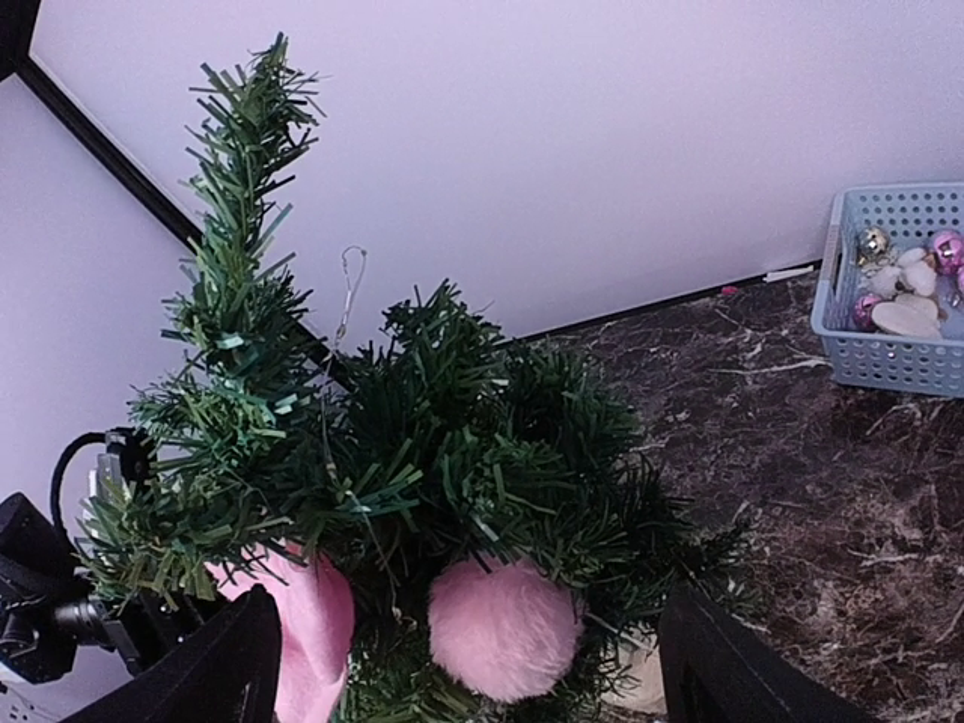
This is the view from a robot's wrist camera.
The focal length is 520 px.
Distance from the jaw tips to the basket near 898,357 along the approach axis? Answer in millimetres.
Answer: 231 millimetres ahead.
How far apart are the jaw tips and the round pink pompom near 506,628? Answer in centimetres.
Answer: Looks like 5.8 centimetres.
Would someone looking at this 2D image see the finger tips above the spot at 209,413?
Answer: Nope.
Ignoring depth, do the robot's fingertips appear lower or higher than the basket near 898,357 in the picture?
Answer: The robot's fingertips are lower in the picture.
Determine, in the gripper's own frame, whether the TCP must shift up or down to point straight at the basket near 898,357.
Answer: It's down.
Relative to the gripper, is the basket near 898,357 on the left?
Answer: Nope
